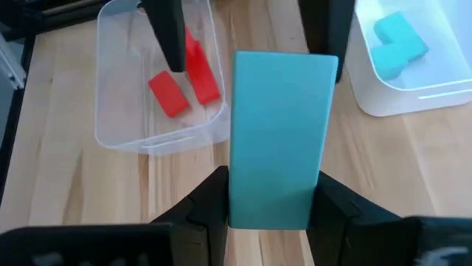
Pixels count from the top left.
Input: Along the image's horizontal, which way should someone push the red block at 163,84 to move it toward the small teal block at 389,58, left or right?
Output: Right
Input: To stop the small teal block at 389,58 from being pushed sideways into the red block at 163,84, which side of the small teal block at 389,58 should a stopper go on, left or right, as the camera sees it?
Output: Left
